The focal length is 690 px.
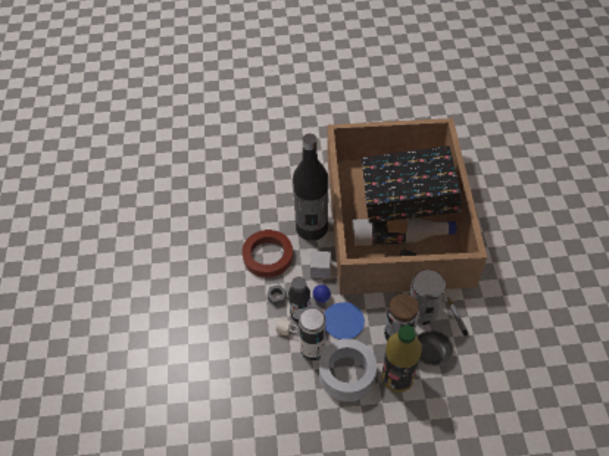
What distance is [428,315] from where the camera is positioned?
1.418 m

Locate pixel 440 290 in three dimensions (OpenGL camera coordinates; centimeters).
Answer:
(27.0, -12.4, -136.3)

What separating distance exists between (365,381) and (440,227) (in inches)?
16.29

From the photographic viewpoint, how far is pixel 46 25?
2.084m

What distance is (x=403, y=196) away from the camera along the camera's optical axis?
1450 mm

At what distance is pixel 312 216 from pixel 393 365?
395 mm

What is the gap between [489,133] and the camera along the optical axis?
69.89 inches

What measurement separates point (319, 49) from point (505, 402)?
1.124 meters

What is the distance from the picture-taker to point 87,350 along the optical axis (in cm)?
143.6

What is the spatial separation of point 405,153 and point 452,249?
242 millimetres

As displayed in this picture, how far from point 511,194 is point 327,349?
24.46 inches

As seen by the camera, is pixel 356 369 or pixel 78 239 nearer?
pixel 356 369

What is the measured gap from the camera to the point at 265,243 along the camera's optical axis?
1588 mm

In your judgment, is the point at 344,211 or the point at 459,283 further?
the point at 344,211

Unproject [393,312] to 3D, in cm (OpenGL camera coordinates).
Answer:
(17.3, -16.4, -133.3)

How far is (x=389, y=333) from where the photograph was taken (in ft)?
4.576

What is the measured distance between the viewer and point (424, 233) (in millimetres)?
1539

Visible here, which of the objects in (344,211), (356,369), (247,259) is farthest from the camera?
(344,211)

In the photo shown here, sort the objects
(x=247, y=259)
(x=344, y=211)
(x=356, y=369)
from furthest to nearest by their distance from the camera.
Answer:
(x=344, y=211) > (x=247, y=259) > (x=356, y=369)

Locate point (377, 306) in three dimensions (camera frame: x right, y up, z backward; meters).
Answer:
(0.157, -0.170, -1.483)

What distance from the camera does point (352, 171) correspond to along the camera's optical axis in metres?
1.707

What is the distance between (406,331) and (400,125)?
0.593 metres
